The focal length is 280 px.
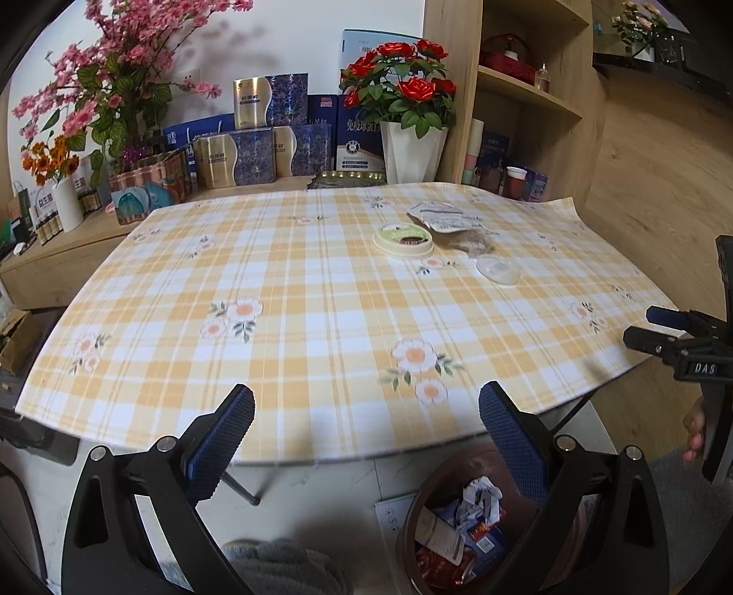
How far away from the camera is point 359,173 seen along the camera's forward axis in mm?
799

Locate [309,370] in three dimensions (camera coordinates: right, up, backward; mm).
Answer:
(-44, -54, -220)

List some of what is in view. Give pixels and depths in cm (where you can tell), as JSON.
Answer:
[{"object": "checked tablecloth", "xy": [284, 293], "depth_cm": 29.5}, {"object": "flat printed packet", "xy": [446, 217]}, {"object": "clear plastic lid", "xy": [496, 270]}]

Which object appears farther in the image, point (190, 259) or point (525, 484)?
point (190, 259)

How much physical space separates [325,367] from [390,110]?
1.879 ft

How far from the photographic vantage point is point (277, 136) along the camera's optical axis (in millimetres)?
684

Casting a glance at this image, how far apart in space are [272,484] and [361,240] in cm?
57.3

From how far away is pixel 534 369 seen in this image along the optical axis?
0.760ft

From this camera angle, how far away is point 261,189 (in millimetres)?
686

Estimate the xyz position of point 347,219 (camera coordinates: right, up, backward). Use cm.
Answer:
(-2.9, 14.1, -45.6)

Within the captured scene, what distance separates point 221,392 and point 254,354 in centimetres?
4.6

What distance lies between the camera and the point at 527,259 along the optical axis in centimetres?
40.6

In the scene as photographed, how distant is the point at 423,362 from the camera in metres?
0.235

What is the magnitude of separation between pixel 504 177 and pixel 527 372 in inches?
28.77

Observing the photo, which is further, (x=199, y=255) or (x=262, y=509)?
(x=262, y=509)

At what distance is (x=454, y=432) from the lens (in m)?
0.184

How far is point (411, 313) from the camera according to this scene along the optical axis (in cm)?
28.4

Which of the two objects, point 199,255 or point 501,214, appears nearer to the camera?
point 199,255
